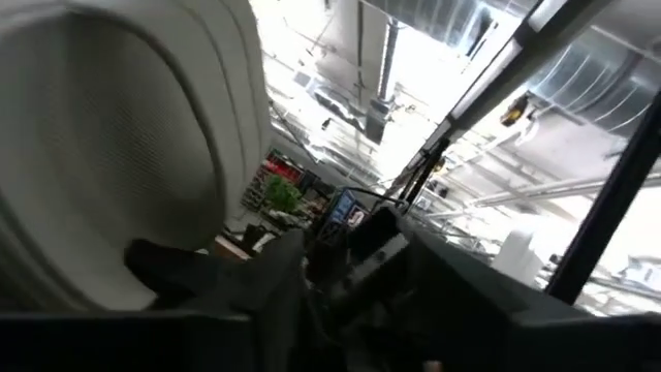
Can you see whether the point at (496, 99) or the point at (282, 330) is farther from the camera? -> point at (496, 99)
Where along the depth axis is the point at (273, 285), counting from the camera, in cm? Round it. -> 7
Distance of the point at (327, 109) from the lens, in cm? Round it. -> 480
How far does the point at (574, 30) sit from the point at (273, 285), in cm? Round it. -> 153
Which sits further from the lens, the point at (602, 213) or the point at (574, 30)? -> point at (574, 30)
Tell me the distance from the camera to the point at (363, 119). Measure in cm. Round it. -> 472
